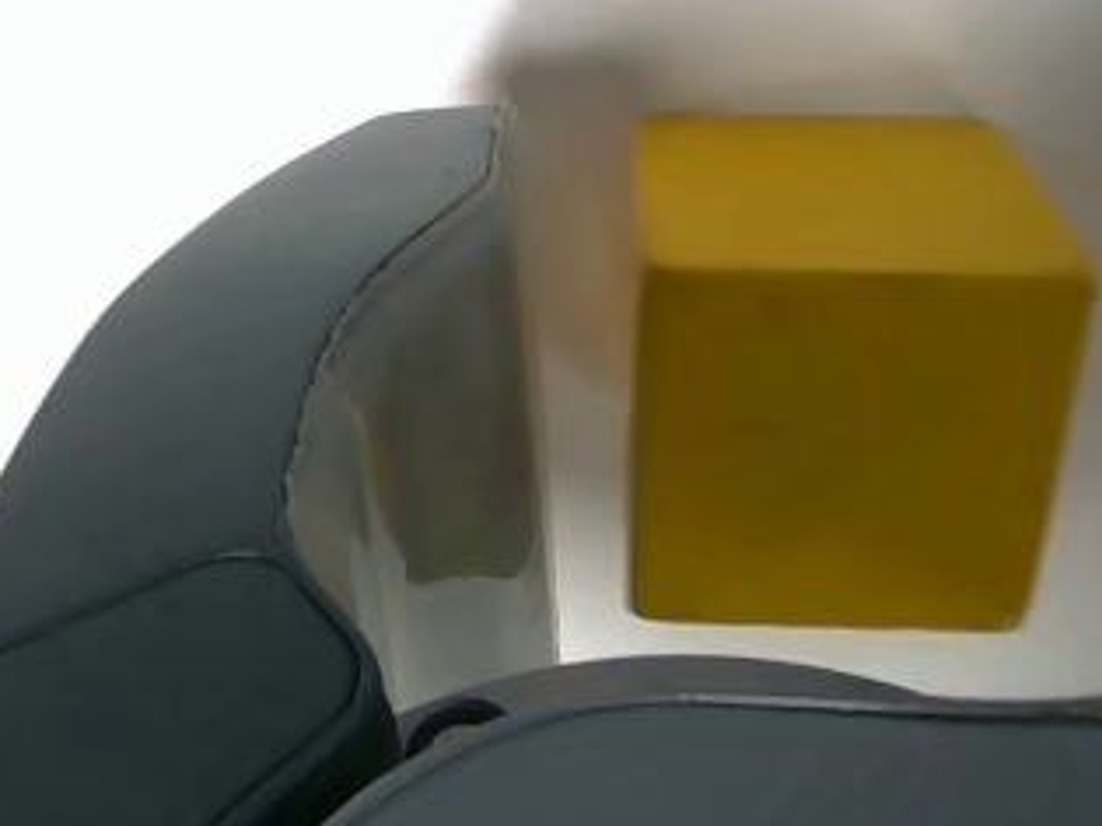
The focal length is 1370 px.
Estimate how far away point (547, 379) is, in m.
0.172
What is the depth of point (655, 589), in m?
0.136
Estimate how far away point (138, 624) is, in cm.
7.1
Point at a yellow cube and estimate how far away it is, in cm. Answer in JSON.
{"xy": [862, 281], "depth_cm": 12.0}
